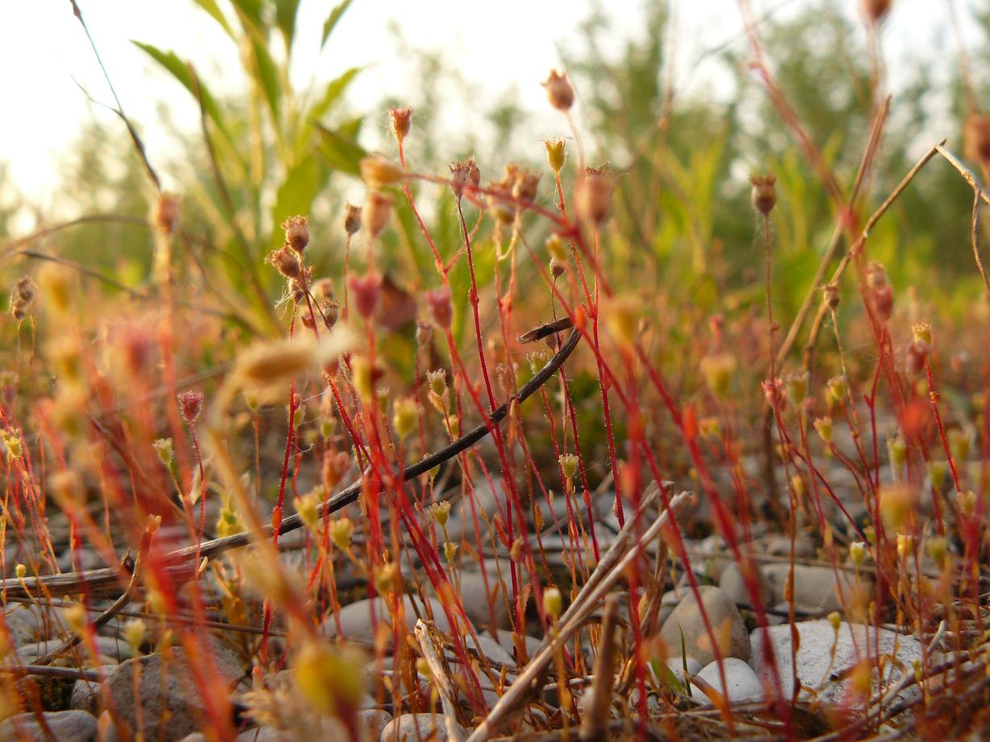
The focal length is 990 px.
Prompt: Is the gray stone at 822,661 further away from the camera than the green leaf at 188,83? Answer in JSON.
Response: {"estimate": false}

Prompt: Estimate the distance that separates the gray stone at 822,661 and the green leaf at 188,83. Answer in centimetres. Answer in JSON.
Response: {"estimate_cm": 31.2}

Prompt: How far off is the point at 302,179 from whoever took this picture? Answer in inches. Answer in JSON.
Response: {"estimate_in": 15.9}

